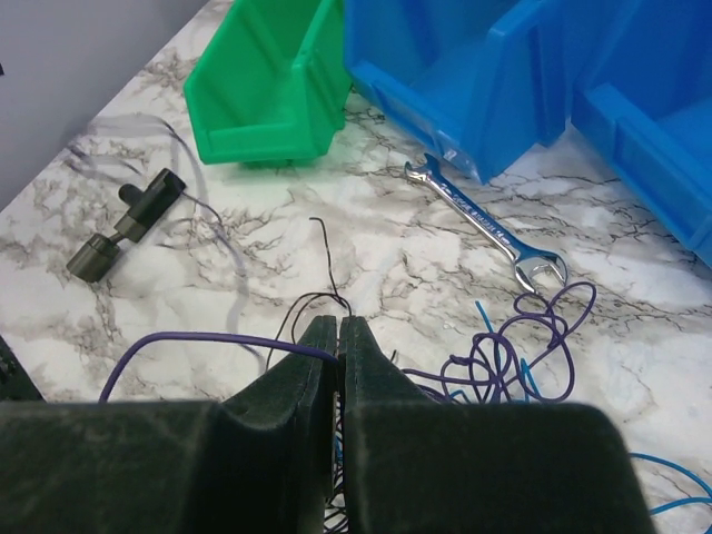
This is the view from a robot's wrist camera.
Prompt: What's the range from the camera to the surface at (13, 183)?
Response: Approx. 59.6 centimetres.

Prompt: Find which of the surface at (350, 82) and the surface at (638, 48) lies farther from the camera.
Response: The surface at (350, 82).

Prompt: What's the z-distance of the surface at (48, 267) from the camera?
Response: Approx. 45.0 centimetres.

Prompt: How far away does the surface at (399, 199) sit from the point where this was shot?
Response: Approx. 33.0 centimetres.

Prompt: Find the distance between the surface at (75, 119) and the camera.
Response: Approx. 62.2 centimetres.

